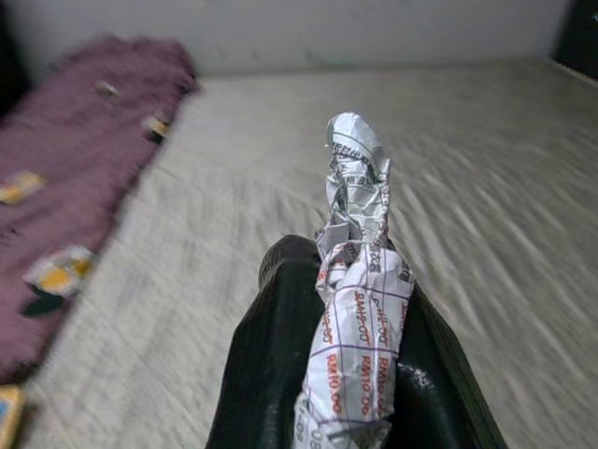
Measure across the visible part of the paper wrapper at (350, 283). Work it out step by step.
True size: about 1.6 cm
Endpoints: (316, 279), (411, 290)
Apparent size = sqrt((411 - 316)^2 + (290 - 279)^2) = 96 px
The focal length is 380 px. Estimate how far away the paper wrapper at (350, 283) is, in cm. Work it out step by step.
Distance from the camera = focal length * true size / apparent size = 380 * 1.6 / 96 = 6.3 cm
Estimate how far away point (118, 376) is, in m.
0.444
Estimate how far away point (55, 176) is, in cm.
76.4
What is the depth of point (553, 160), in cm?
79.5
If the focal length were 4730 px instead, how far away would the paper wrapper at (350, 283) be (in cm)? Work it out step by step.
Distance from the camera = focal length * true size / apparent size = 4730 * 1.6 / 96 = 78.8 cm
